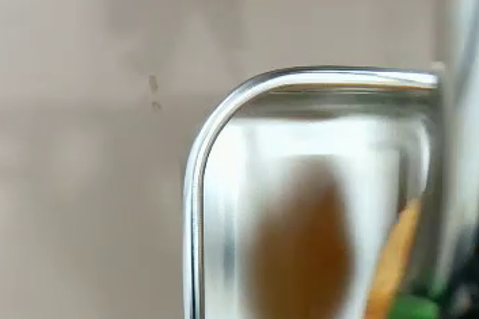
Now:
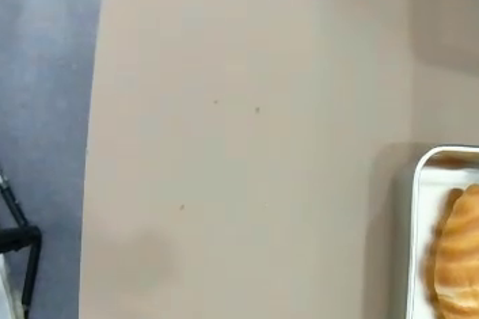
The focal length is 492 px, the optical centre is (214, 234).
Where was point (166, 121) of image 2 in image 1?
out of view
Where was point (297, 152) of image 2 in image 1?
out of view
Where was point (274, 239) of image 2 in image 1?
out of view
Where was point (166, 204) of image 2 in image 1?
out of view
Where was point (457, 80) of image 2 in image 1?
out of view
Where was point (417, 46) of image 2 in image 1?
out of view
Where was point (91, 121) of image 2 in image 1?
out of view
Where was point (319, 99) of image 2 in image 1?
out of view
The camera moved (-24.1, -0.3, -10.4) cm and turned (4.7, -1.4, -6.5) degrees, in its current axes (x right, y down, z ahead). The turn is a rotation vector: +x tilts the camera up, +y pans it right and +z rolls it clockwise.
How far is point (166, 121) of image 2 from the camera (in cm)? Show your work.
Same point in image 1: out of view, so can't triangulate
Estimated depth ~ 37.5 cm
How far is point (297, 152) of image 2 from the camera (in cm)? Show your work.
Same point in image 1: out of view, so can't triangulate
Estimated depth ~ 38.6 cm
